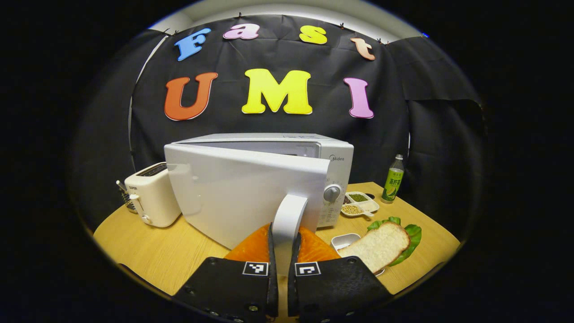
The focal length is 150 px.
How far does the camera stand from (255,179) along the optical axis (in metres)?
0.141

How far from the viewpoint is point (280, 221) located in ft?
0.362

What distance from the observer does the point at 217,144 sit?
24.9 centimetres

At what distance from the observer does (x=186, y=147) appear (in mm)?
182

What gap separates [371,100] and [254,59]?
69.8 centimetres

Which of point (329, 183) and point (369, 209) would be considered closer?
point (329, 183)

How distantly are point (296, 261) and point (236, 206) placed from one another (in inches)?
4.50

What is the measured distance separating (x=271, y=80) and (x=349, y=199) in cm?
68.4

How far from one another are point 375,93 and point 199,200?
977 millimetres

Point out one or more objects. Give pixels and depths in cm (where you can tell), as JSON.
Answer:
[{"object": "white toaster", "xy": [150, 195]}, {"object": "white microwave", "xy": [333, 157], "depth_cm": 25.7}, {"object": "small white dish", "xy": [345, 239], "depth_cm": 25.2}, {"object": "wooden table", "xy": [179, 257]}, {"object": "green bottle", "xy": [393, 180], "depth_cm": 39.6}]

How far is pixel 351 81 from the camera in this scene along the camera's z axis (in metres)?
0.619

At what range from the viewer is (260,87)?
0.584 meters

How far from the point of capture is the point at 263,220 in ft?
0.505

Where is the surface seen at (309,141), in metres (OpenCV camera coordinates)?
(0.043, -0.049, 0.263)

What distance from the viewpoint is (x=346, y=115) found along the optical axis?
65.4cm

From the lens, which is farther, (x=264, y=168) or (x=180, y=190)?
(x=180, y=190)

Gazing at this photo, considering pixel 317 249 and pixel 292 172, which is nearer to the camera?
pixel 317 249

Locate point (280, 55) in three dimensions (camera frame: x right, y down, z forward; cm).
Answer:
(-2.8, -65.8, 55.4)
